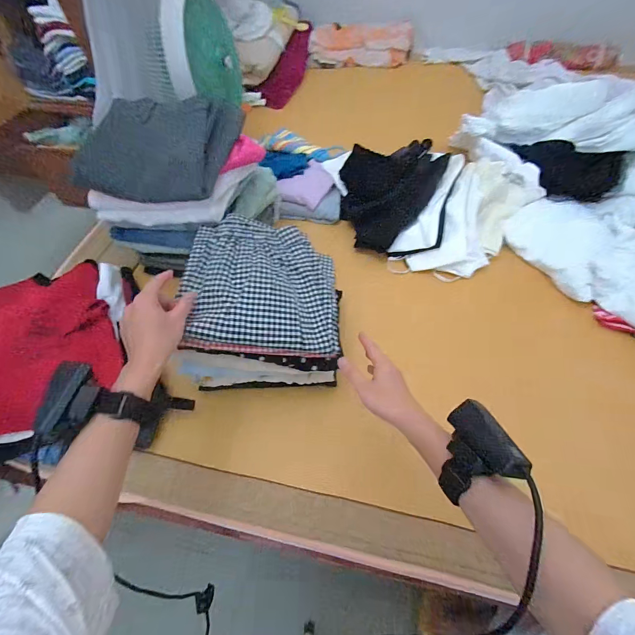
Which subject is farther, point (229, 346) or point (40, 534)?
point (229, 346)

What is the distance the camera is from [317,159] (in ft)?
3.049

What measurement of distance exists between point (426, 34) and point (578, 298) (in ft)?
5.328

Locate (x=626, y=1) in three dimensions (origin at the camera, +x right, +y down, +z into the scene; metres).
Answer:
(1.297, -1.326, 1.352)

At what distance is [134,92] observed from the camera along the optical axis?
755mm

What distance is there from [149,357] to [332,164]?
0.769 m

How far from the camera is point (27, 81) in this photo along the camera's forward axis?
4.355 feet

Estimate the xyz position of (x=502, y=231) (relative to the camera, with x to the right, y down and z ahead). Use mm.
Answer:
(434, -202, 754)

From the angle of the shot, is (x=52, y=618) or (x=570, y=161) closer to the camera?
(x=52, y=618)

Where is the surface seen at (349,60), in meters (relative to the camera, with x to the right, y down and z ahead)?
(0.125, -1.009, 1.266)

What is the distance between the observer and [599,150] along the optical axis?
2.241ft

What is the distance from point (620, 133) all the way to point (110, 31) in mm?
1101

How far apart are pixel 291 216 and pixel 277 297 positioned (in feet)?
1.359

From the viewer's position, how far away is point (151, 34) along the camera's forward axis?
2.336ft

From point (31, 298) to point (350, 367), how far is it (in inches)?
25.96

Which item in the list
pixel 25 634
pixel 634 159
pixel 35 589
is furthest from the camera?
pixel 634 159

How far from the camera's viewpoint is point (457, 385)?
0.519 m

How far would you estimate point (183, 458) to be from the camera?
54.0 cm

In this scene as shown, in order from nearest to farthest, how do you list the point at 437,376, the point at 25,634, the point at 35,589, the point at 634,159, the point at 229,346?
1. the point at 25,634
2. the point at 35,589
3. the point at 229,346
4. the point at 437,376
5. the point at 634,159

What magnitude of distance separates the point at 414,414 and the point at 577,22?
2178mm

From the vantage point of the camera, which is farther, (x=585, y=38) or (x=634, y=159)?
(x=585, y=38)

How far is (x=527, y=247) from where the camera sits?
73.1 cm

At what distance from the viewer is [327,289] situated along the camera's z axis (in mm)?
527
